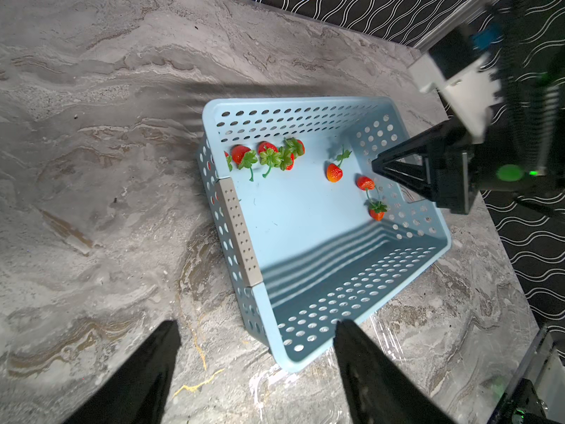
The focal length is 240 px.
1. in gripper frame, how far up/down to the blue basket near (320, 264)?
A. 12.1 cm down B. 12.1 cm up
A.
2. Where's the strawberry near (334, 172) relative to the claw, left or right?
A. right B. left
A.
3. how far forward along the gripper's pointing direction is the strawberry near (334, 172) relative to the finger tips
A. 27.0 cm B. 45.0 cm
A.
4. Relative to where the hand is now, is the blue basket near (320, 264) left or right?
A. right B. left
A.
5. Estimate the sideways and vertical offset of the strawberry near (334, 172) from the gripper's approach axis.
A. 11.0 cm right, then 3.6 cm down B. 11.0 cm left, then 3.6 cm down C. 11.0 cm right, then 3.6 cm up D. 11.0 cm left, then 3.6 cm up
A.
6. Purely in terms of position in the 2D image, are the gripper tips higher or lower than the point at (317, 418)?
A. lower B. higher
B.
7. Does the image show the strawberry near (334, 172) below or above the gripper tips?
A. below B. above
B.
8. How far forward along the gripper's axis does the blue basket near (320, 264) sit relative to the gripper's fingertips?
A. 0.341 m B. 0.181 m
B.
